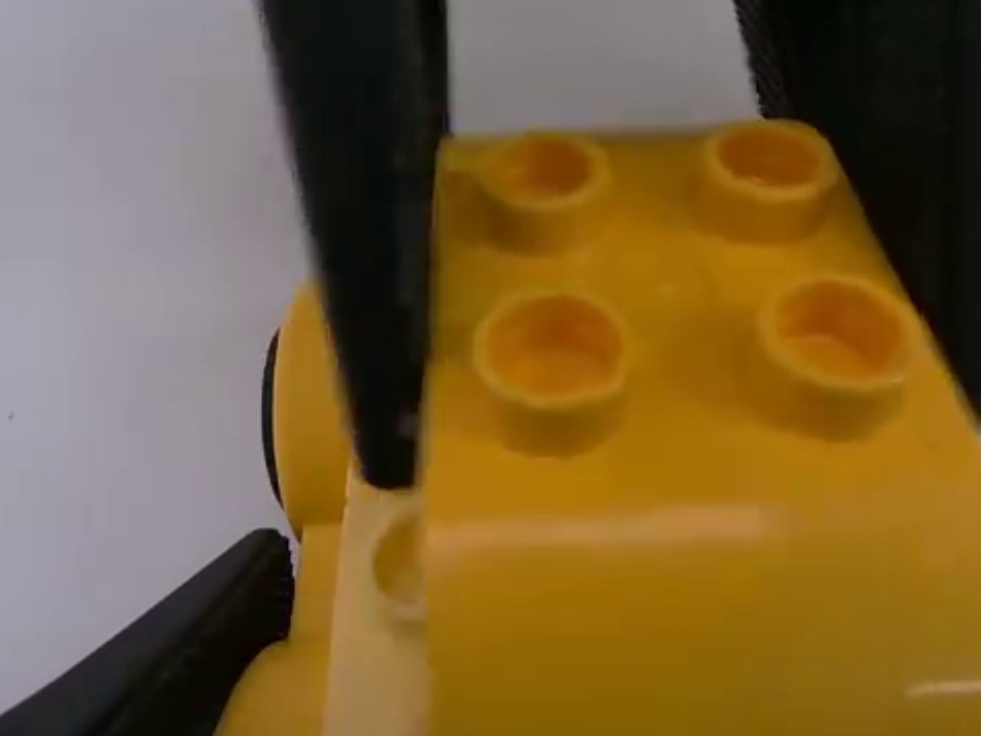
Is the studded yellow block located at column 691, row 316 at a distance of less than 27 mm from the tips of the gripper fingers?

nope

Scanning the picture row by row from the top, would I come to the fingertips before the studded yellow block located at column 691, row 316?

nope

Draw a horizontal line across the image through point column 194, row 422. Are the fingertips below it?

yep

